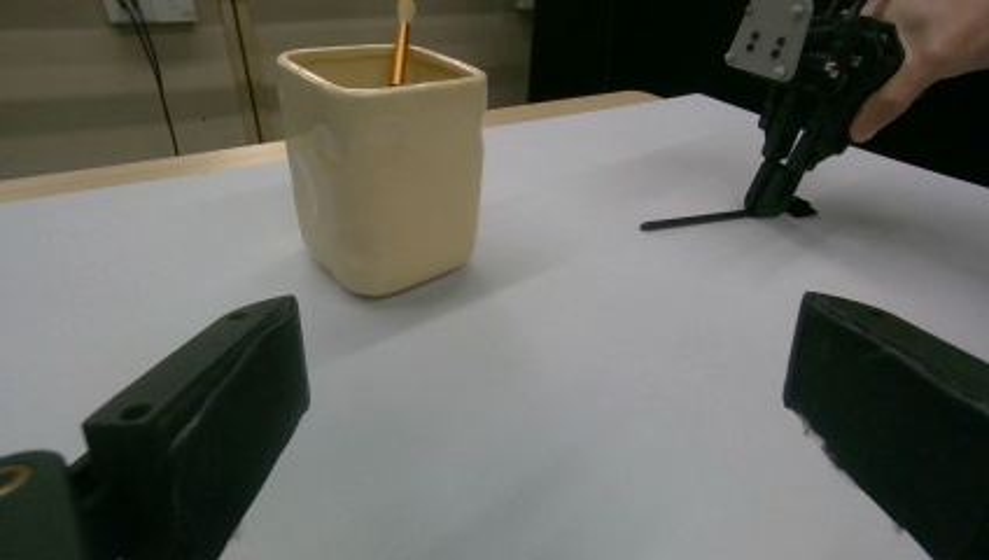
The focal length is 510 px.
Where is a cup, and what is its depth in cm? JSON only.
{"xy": [383, 164], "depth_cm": 22.4}
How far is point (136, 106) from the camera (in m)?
1.20
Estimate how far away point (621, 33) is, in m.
1.43
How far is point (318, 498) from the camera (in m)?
0.18
